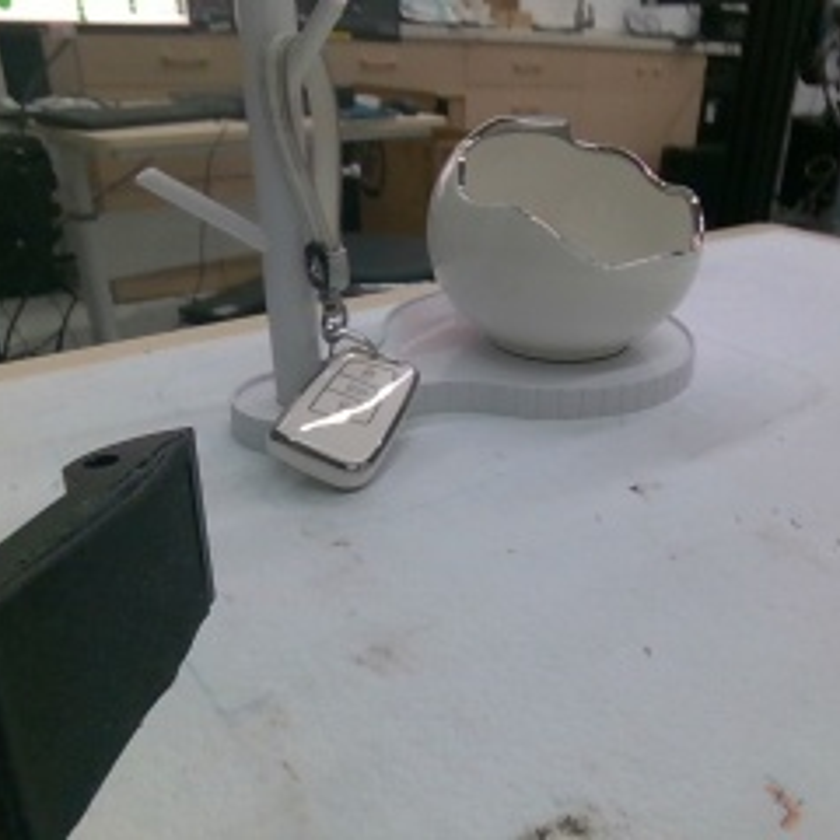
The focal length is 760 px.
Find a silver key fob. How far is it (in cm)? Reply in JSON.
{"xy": [330, 435], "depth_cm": 28.2}
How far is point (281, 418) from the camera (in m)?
0.285
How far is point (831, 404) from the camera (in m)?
0.377
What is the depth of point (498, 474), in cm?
29.7
